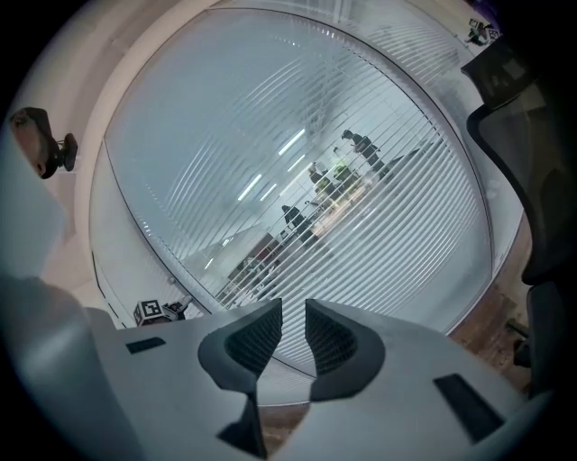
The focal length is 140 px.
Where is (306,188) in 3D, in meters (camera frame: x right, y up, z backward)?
(0.044, 0.114, -0.347)

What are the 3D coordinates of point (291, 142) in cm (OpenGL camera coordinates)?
(0.6, 23.6, -32.1)

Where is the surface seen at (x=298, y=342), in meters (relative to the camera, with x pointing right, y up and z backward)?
(0.035, -0.412, -0.419)

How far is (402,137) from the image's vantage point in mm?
275

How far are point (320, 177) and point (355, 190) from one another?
10.1cm

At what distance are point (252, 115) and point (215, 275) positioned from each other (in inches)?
20.25

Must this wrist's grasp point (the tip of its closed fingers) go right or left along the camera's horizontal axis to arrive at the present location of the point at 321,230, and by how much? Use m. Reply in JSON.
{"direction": "right", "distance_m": 0.094}

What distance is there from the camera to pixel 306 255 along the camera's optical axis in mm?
380

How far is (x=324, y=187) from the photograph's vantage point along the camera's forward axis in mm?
342

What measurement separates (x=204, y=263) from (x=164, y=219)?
232mm

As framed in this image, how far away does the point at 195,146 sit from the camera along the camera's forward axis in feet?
1.10

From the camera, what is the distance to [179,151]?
1.122ft

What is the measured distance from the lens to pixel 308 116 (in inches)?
11.83

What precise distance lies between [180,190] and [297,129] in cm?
41.4

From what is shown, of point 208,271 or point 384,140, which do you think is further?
point 208,271

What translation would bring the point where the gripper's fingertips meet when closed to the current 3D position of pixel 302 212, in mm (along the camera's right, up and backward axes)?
(42, 104, -254)

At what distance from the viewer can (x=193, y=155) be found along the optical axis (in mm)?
343

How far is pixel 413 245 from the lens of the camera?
0.33 metres

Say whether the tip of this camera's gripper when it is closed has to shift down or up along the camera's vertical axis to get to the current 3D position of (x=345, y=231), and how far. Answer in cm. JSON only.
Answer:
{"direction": "up", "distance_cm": 5.3}

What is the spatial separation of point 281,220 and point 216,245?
0.23 metres

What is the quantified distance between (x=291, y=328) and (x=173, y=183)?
0.65 meters

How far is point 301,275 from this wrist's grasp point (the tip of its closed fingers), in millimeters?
299

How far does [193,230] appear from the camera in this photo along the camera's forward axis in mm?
403

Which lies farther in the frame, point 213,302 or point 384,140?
point 213,302
